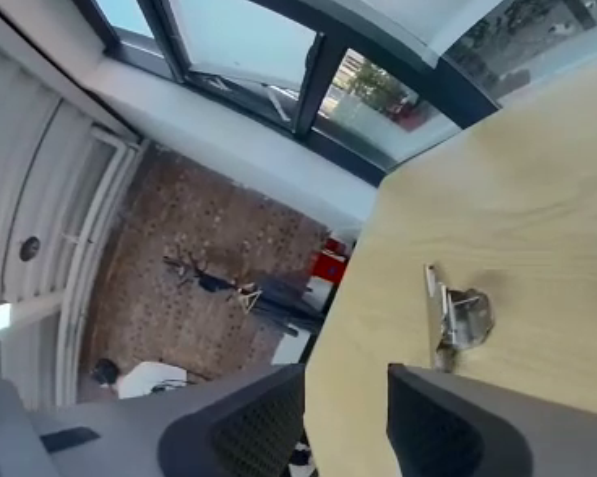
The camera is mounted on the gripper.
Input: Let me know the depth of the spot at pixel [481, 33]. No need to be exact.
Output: 45 cm
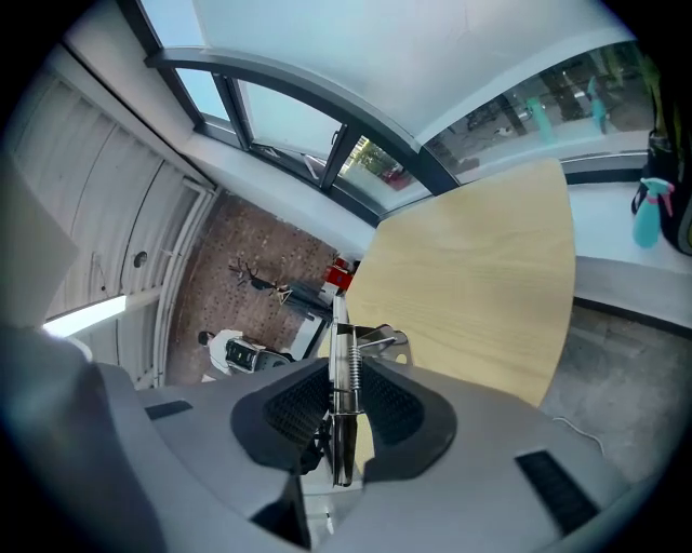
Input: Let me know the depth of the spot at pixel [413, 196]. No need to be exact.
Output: 120 cm
